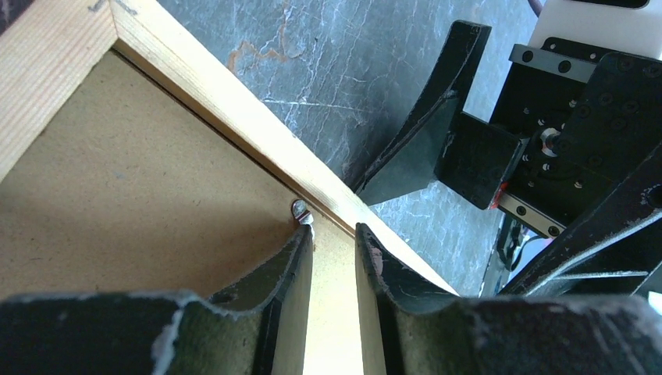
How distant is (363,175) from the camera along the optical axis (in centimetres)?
20.3

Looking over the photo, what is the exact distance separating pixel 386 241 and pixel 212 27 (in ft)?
0.448

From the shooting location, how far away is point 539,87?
7.23 inches

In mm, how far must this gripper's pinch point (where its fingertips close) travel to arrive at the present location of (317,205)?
14

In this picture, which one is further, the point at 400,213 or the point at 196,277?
the point at 400,213

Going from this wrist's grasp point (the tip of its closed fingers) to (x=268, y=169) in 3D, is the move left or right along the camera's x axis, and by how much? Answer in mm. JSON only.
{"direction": "left", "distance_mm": 25}

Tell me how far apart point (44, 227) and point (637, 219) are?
0.185 meters

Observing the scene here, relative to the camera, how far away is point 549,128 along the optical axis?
0.185m

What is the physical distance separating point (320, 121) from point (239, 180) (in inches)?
2.39

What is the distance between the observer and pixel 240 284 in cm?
8.2

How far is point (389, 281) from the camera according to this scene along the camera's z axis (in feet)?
0.273

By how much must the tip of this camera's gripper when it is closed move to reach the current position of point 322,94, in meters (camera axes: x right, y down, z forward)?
(-0.005, -0.065, 0.019)

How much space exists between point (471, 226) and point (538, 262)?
247 millimetres

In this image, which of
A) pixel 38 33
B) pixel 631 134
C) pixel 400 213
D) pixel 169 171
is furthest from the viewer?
pixel 400 213

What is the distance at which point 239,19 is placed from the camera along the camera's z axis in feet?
0.421

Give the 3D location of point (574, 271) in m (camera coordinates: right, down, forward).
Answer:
(0.096, 0.033, 0.135)

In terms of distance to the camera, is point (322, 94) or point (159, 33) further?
point (322, 94)

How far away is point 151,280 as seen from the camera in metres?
0.105

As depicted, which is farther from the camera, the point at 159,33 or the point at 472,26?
the point at 472,26

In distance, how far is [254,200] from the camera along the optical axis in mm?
132

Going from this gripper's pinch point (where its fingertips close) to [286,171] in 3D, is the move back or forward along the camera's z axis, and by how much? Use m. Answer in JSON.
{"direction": "back", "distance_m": 0.019}

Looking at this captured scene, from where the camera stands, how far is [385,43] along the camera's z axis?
0.203 meters

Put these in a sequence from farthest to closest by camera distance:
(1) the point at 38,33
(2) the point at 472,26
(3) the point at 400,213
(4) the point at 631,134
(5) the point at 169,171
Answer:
(3) the point at 400,213 → (2) the point at 472,26 → (4) the point at 631,134 → (5) the point at 169,171 → (1) the point at 38,33

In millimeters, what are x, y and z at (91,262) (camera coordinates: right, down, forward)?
(-68, 20, 92)

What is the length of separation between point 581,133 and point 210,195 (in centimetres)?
16.8

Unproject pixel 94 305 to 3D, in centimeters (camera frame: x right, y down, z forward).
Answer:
(-2.4, 1.2, 3.3)

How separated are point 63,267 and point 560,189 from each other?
0.722ft
